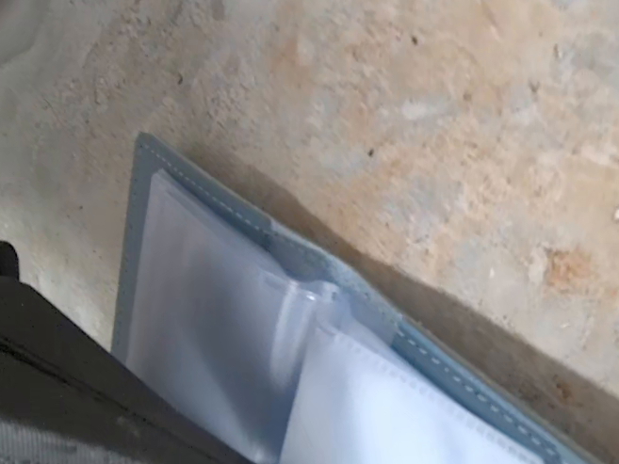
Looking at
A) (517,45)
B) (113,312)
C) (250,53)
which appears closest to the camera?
(517,45)

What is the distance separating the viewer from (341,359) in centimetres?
12.2

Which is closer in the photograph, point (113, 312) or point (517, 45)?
point (517, 45)

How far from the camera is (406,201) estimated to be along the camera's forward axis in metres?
0.12

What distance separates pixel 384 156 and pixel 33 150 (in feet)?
0.56

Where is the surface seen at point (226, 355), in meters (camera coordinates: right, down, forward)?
(-0.018, 0.028, 0.159)

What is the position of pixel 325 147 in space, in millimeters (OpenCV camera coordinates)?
(4, -16, 144)

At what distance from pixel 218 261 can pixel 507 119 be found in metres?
0.08

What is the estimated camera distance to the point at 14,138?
27.7 cm

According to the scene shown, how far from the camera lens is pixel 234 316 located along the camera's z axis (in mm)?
156

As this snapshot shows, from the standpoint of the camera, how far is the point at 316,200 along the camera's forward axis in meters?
0.15

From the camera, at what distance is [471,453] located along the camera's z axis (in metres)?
0.10

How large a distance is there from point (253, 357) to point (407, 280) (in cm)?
4.4

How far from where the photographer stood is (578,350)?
0.307 feet

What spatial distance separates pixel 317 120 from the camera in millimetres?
146

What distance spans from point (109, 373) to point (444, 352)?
0.220ft

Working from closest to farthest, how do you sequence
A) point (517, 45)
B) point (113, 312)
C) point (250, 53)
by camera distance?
point (517, 45)
point (250, 53)
point (113, 312)

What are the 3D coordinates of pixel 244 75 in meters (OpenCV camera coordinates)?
(-0.012, -0.032, 0.167)

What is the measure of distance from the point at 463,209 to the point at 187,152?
93mm

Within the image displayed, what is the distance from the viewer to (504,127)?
0.353 feet

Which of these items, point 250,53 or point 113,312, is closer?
point 250,53

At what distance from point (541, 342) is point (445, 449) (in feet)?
0.08
